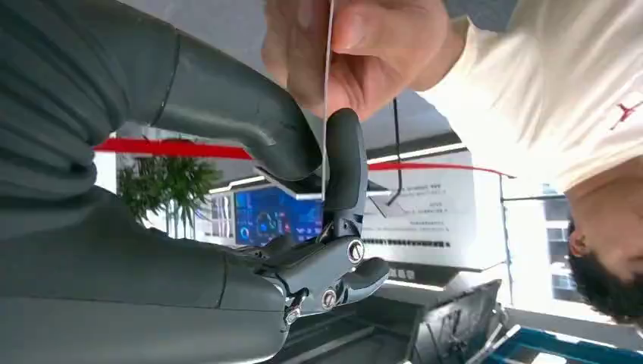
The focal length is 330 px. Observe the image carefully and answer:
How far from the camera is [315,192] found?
3.436 feet
